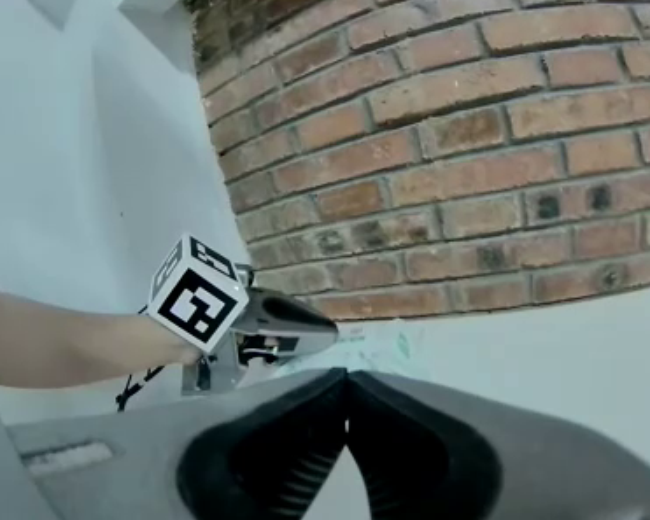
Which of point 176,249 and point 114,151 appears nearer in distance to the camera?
point 176,249

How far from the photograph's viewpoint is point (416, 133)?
1.073ft

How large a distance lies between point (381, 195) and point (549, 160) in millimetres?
239

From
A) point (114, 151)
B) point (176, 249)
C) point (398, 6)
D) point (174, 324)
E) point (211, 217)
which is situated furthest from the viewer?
point (211, 217)

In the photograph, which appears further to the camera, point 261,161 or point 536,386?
point 261,161

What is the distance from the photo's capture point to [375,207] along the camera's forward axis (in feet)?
1.267

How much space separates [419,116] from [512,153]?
0.134m

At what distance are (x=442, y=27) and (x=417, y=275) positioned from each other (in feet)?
1.187

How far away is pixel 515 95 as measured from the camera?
25.6 centimetres

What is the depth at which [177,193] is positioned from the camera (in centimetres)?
41.5

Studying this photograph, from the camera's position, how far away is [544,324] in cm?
29.7

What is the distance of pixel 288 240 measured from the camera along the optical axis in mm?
472

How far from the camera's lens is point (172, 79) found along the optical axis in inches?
15.62

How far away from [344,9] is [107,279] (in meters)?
0.520

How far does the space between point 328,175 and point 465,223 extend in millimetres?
216

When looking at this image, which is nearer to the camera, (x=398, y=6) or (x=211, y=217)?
(x=398, y=6)

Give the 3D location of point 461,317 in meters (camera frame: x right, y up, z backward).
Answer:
(0.215, -0.094, -0.386)

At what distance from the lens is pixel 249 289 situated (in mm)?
294

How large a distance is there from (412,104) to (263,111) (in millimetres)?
246

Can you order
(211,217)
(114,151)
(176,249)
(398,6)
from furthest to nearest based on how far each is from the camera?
(211,217) > (114,151) > (398,6) > (176,249)

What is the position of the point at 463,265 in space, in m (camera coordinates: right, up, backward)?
(0.203, -0.009, -0.360)

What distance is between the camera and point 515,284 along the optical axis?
0.335 m

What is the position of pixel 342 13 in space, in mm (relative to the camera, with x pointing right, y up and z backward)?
(22, 365, -301)
